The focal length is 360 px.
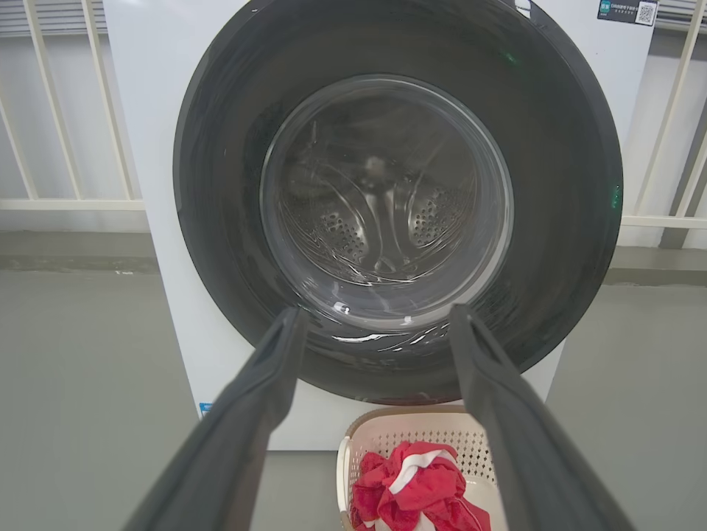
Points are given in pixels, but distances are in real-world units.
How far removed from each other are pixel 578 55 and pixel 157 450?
0.89 metres

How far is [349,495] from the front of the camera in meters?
0.46

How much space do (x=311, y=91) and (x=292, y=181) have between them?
0.389 feet

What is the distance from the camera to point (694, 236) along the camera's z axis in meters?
1.45

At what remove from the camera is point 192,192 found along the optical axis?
17.33 inches

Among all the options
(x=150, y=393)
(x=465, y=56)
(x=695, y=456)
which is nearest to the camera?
(x=465, y=56)

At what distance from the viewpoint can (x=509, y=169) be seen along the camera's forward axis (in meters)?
0.39

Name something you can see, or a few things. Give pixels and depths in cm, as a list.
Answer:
- door [568, 184]: 35.9 cm
- white railing [15, 203]: 147.7 cm

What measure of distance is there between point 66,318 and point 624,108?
58.56 inches

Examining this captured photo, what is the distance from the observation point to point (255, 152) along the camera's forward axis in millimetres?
440

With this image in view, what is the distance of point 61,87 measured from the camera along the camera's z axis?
1323mm

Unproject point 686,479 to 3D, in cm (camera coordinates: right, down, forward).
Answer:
(62.9, 40.3, 58.4)

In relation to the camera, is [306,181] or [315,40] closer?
[315,40]

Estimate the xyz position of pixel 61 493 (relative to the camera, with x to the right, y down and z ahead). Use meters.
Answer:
(-0.515, 0.400, 0.616)

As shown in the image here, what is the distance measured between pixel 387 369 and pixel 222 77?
0.41 meters

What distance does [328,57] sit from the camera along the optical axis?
0.38 metres

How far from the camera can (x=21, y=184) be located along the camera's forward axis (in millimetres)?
1480
